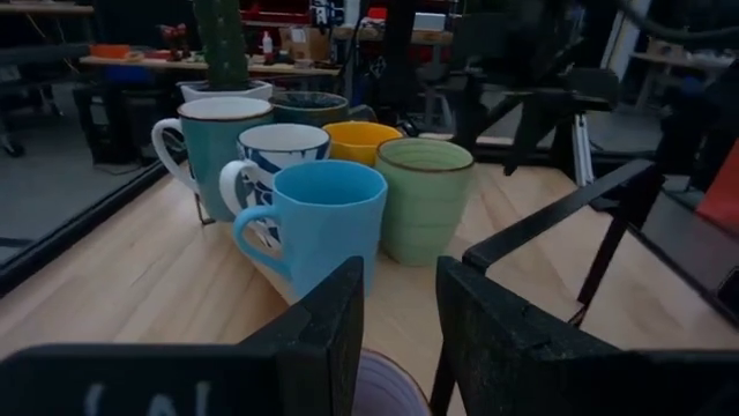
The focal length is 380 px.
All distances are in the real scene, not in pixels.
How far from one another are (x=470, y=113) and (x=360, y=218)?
0.627 feet

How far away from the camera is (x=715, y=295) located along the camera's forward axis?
0.41 m

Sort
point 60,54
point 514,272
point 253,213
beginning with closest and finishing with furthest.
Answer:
point 253,213, point 514,272, point 60,54

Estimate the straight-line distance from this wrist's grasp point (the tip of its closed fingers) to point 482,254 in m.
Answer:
0.04

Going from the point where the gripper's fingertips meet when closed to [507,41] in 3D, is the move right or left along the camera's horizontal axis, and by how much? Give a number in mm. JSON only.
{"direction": "right", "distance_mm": 104}

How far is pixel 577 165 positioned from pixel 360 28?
211.8 centimetres

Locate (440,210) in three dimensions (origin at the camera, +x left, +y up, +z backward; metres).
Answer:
(-0.059, 0.001, -0.323)

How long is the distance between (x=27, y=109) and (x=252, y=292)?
13.893ft

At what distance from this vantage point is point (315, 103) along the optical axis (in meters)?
0.48

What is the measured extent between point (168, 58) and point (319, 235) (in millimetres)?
3020

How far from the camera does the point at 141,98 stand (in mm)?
2483

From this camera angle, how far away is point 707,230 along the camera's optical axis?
2555mm

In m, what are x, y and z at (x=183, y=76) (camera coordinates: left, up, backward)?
(1.353, 0.964, -2.655)

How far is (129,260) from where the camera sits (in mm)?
411

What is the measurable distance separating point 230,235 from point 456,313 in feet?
1.41

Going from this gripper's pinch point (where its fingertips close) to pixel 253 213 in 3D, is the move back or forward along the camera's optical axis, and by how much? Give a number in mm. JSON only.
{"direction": "forward", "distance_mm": 153}

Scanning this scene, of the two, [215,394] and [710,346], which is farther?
[710,346]

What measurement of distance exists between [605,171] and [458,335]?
86.6cm

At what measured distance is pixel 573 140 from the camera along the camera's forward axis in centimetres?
73.2

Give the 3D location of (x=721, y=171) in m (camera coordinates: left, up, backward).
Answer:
(-2.675, 0.307, -2.834)

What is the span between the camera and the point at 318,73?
2.61 meters

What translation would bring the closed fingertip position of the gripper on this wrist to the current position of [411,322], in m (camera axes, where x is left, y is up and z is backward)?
(-0.020, -0.067, -0.178)

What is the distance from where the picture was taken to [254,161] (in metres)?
0.31

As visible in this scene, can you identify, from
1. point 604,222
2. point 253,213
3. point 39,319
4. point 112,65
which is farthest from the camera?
point 112,65

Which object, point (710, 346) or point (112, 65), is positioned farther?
point (112, 65)

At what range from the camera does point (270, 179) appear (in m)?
0.31

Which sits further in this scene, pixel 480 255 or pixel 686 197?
pixel 686 197
